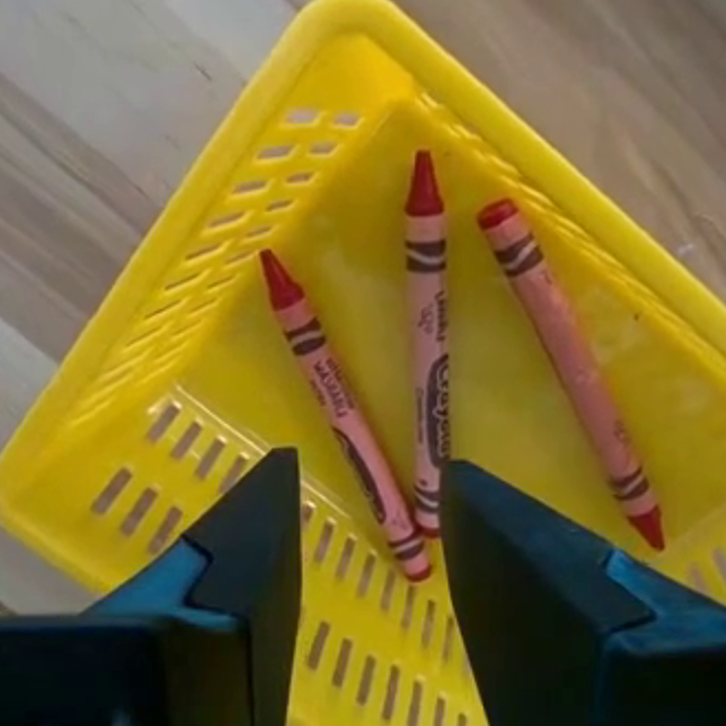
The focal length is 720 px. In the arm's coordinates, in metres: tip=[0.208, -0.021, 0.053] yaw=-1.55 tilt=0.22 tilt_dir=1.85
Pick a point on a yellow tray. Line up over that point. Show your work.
Yellow tray: pixel (199, 385)
Where the gripper would land: (420, 346)
Gap right in the picture ≈ -0.053 m
Gap up in the picture ≈ -0.016 m
Picture right, in the arm's axes = (cos(yaw), sin(yaw)) = (cos(-1.55), sin(-1.55)) = (0.021, -1.000)
Picture up, in the arm's axes = (-sin(yaw), cos(yaw)) = (1.000, 0.021)
Move = gap right × picture right + gap up × picture up = -0.053 × (0.021, -1.000) + (-0.016) × (1.000, 0.021) = (-0.017, 0.053) m
Goal = tip + move = (0.208, -0.021) + (-0.017, 0.053) = (0.191, 0.032) m
Distance to move = √((-0.017)² + 0.053²) = 0.056 m
Lined up before the move (within 0.02 m)? 0.056 ≥ 0.02, so no
